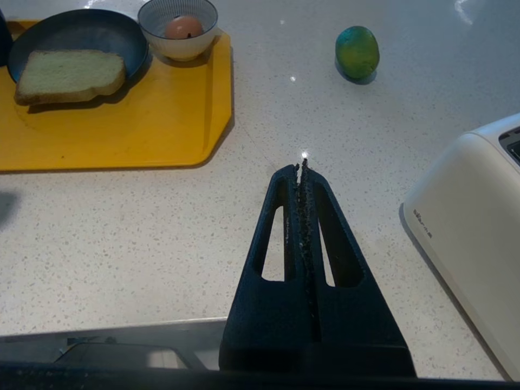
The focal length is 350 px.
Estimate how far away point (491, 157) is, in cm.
28.1
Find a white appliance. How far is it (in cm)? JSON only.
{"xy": [506, 215], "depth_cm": 27.9}
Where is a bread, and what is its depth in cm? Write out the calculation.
Location: (68, 76)
Edges: (20, 78), (125, 71)
Apparent size = √((125 - 20)² + (78 - 71)²) = 105 px
Actual size ≈ 13.4 cm
Depth = focal length · actual size / apparent size = 350 · 13.4 / 105 = 44.7 cm
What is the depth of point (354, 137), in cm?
49.7
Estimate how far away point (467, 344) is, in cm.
36.6
